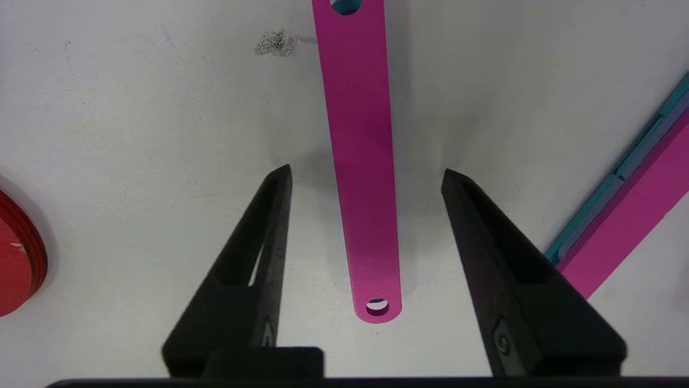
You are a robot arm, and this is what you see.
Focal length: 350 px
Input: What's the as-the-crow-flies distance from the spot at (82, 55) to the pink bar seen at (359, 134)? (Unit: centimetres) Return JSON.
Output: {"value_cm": 9.2}
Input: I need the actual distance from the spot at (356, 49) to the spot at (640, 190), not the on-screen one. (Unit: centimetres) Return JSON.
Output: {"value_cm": 11.0}
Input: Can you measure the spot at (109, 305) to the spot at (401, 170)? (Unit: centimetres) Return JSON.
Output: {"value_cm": 14.1}
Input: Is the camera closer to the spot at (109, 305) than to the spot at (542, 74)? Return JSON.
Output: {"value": false}
